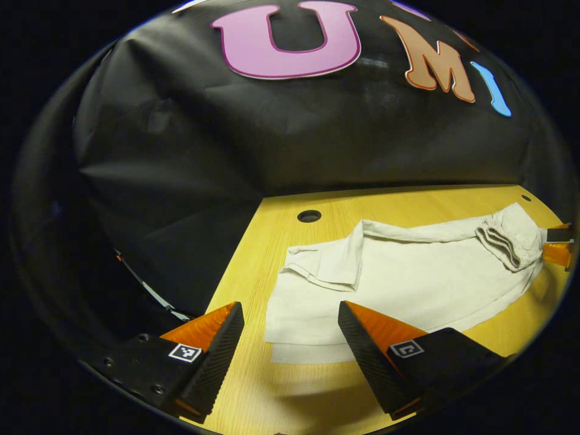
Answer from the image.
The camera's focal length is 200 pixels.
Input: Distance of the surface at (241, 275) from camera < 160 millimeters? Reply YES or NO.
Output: NO
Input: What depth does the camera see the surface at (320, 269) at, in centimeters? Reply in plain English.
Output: The range from the camera to the surface at (320, 269) is 25.9 centimeters.
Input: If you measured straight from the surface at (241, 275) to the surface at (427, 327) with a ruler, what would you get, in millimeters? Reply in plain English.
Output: The surface at (241, 275) and the surface at (427, 327) are 270 millimeters apart.
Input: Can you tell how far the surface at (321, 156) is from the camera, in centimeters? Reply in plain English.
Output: The range from the camera to the surface at (321, 156) is 40.1 centimeters.
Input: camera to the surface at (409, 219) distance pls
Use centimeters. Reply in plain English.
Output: The camera sees the surface at (409, 219) at a depth of 33.4 centimeters.
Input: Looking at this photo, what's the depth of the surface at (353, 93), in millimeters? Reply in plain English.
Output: From where the picture was taken, the surface at (353, 93) is about 289 millimeters away.
